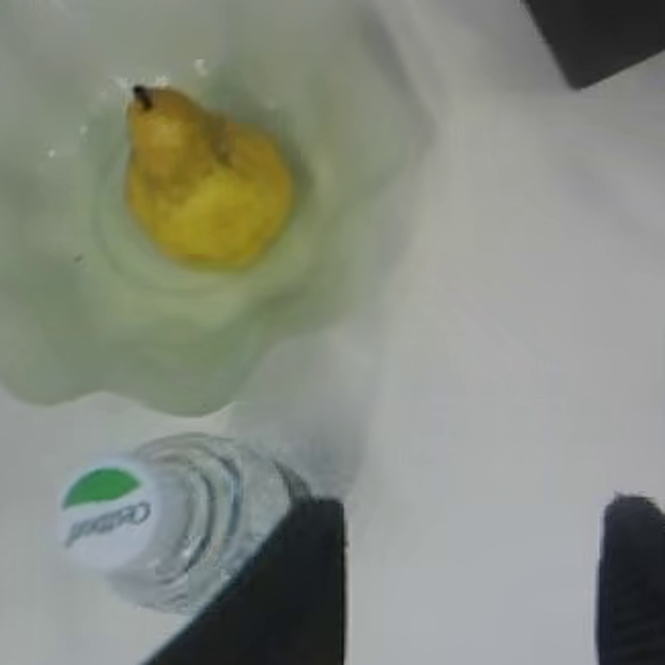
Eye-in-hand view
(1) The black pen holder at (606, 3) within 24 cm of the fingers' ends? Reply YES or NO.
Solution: NO
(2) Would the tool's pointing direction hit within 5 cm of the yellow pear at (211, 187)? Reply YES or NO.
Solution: NO
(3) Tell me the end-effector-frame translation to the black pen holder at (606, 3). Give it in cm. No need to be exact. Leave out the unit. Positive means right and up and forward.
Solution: 6, 4, 33
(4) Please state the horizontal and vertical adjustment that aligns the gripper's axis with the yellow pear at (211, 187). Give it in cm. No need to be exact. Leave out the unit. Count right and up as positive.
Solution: -10, -3
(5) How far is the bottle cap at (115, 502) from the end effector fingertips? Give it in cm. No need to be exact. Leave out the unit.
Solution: 18
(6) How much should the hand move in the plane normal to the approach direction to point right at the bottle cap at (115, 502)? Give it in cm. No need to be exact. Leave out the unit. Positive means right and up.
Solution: -9, -7
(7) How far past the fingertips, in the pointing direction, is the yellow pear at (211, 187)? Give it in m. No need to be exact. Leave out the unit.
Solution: 0.31
